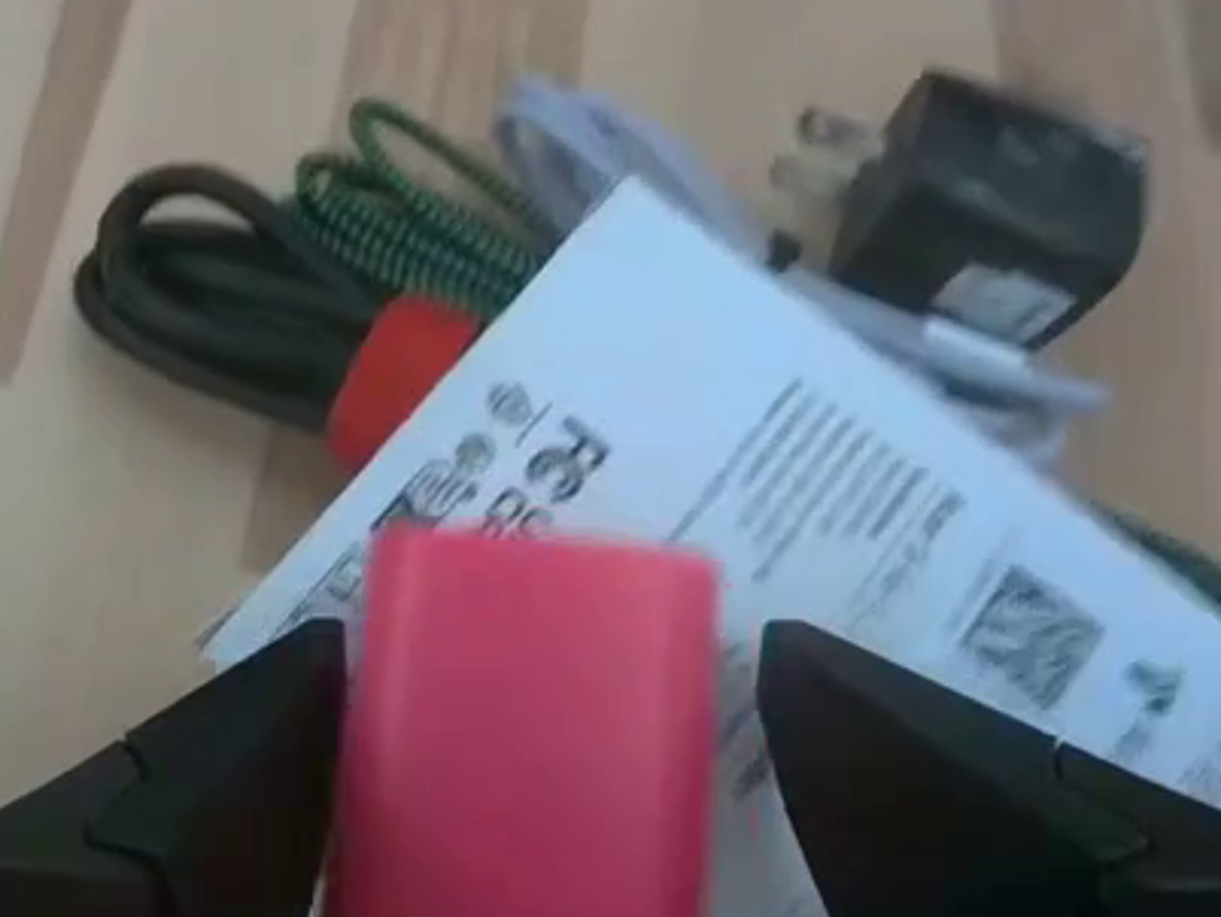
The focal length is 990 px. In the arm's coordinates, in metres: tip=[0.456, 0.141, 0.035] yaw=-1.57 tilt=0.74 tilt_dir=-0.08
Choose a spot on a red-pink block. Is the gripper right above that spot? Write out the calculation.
Red-pink block: pixel (520, 739)
Going straight down, the gripper lands at: (559, 653)
Error right in the image ≈ -0.007 m
Error up in the image ≈ -0.012 m
Image right, in the arm's axes = (cos(yaw), sin(yaw)) = (cos(-1.57), sin(-1.57)) = (0.001, -1.000)
Image up, in the arm's axes = (-sin(yaw), cos(yaw)) = (1.000, 0.001)
Move = error right * image right + error up * image up = -0.007 * (0.001, -1.000) + (-0.012) * (1.000, 0.001) = (-0.012, 0.007) m
Goal = tip + move = (0.456, 0.141) + (-0.012, 0.007) = (0.444, 0.148) m
Distance to move = sqrt((-0.012)^2 + 0.007^2) = 0.014 m
Lined up (within 0.02 m)? 0.014 < 0.02, so yes
